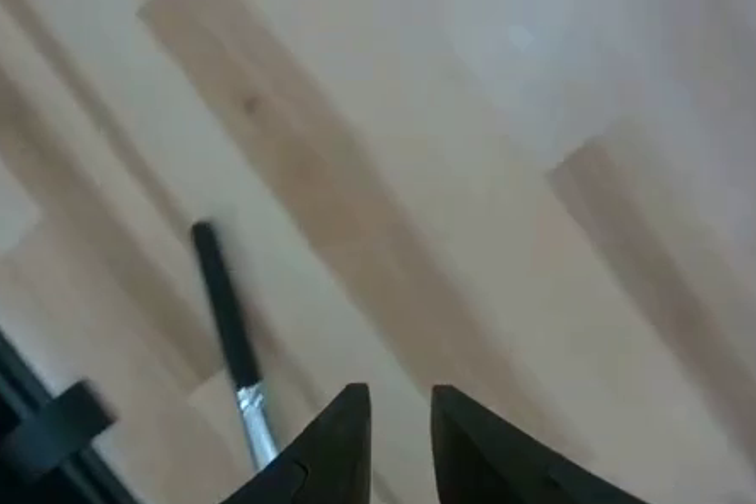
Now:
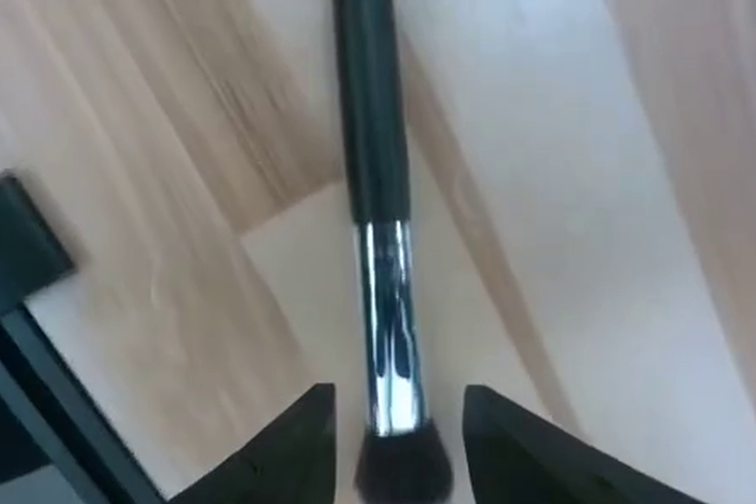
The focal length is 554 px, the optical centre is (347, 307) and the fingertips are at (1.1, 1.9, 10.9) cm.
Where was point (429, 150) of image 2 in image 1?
[270, 348]
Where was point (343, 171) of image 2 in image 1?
[224, 361]
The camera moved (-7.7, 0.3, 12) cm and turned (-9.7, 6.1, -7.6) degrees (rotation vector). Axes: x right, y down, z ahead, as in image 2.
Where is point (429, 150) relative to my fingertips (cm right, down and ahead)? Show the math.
In image 1: (270, 348)
Lens distortion: small
Corrected for the turn = (270, 348) rotated by (9.7, -6.1, 7.6) degrees = (210, 239)
Disparity in x = 210 - 429 = -219 px
Pixels from centre = 210 - 347 = -137 px
Depth = (focal length * move right - pixels from centre * move ahead) / disparity = (554 * (-7.7) - (-137) * 12) / (-219) = (-4265.8 - (-1644)) / (-219) = -2621.8 / (-219) = 12.0 cm
Right of the camera = (x - centre x) * depth / focal length = (429 - 347) * 12.0 / 554 = 1.8 cm
Down from the camera = (y - centre y) * depth / focal length = (150 - 307) * 12.0 / 554 = -3.4 cm
From the fingertips = (right, down, depth) - fingertips = (1.8, -3.4, 12.0) - (1.1, 1.9, 10.9) = (0.7, -5.3, 1.1) cm
Would the fingertips close on that exact spot? no
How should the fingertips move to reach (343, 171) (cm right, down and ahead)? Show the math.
In image 1: (224, 361)
Lens distortion: small
Corrected for the turn = (224, 361) rotated by (9.7, -6.1, 7.6) degrees = (160, 246)
Disparity in x = 160 - 343 = -183 px
Pixels from centre = 160 - 347 = -187 px
Depth = (focal length * move right - pixels from centre * move ahead) / disparity = (554 * (-7.7) - (-187) * 12) / (-183) = (-4265.8 - (-2244)) / (-183) = -2021.8 / (-183) = 11.0 cm
Right of the camera = (x - centre x) * depth / focal length = (343 - 347) * 11.0 / 554 = -0.1 cm
Down from the camera = (y - centre y) * depth / focal length = (171 - 307) * 11.0 / 554 = -2.7 cm
From the fingertips = (right, down, depth) - fingertips = (-0.1, -2.7, 11.0) - (1.1, 1.9, 10.9) = (-1.2, -4.6, 0.1) cm
Would the fingertips close on that exact spot? no
